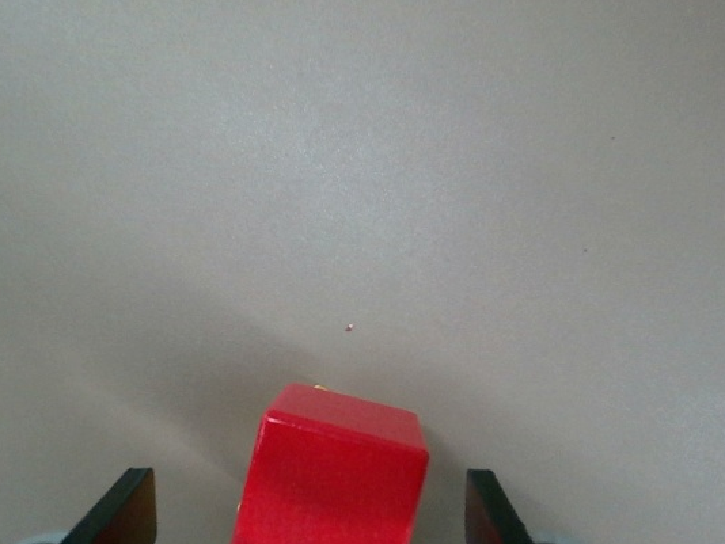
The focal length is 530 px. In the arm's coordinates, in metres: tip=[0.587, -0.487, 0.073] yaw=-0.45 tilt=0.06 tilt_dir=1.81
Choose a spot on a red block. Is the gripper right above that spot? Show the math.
Red block: pixel (329, 512)
Going straight down, the gripper lands at: (312, 481)
Gap right in the picture: about 0.006 m
Gap up in the picture: about -0.007 m
Picture right, in the arm's axes = (cos(yaw), sin(yaw)) = (cos(-0.45), sin(-0.45)) = (0.900, -0.435)
Picture up, in the arm's axes = (-sin(yaw), cos(yaw)) = (0.435, 0.900)
Move = gap right * picture right + gap up * picture up = 0.006 * (0.900, -0.435) + (-0.007) * (0.435, 0.900) = (0.002, -0.009) m
New position = tip + move = (0.587, -0.487) + (0.002, -0.009) = (0.589, -0.496) m
Distance to move = sqrt(0.002^2 + (-0.009)^2) = 0.009 m
Lined up (within 0.02 m)? 0.009 < 0.02, so yes
